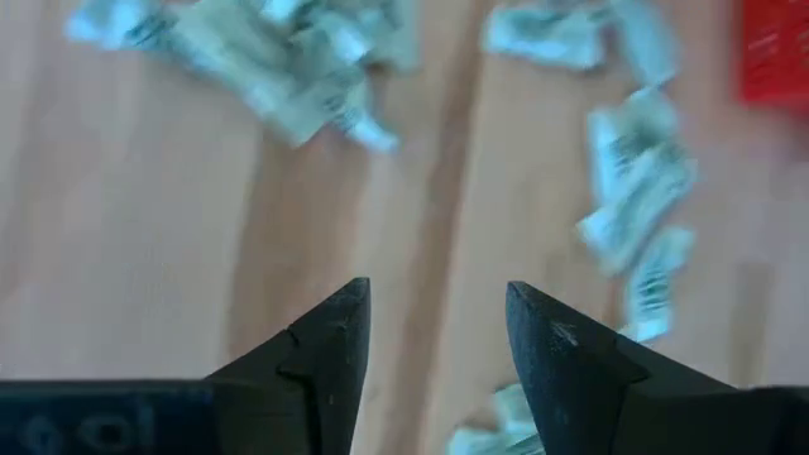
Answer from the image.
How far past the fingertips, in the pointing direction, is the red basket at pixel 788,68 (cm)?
13.2 centimetres

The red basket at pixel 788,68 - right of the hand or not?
Yes

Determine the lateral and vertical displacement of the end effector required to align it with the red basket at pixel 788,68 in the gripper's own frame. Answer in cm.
18.8 centimetres to the right; 6.3 centimetres up

